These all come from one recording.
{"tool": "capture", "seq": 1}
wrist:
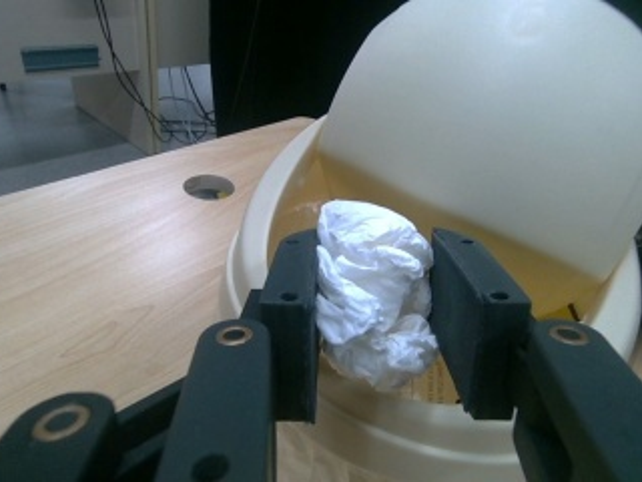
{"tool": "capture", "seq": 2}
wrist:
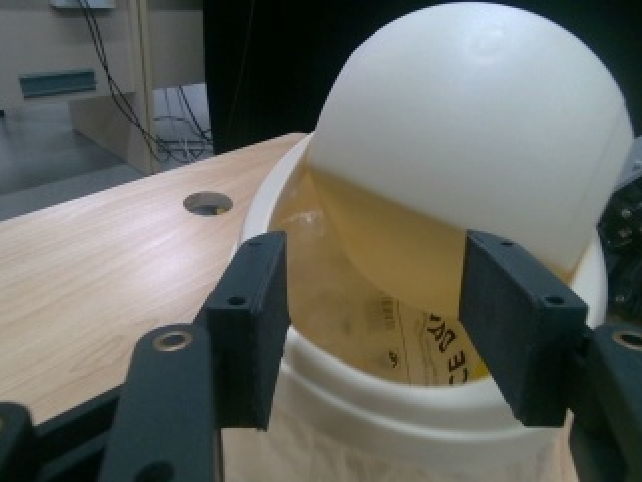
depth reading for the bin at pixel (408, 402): 109 mm
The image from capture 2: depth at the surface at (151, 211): 418 mm
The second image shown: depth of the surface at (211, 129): 1510 mm
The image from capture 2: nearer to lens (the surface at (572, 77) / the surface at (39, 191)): the surface at (572, 77)
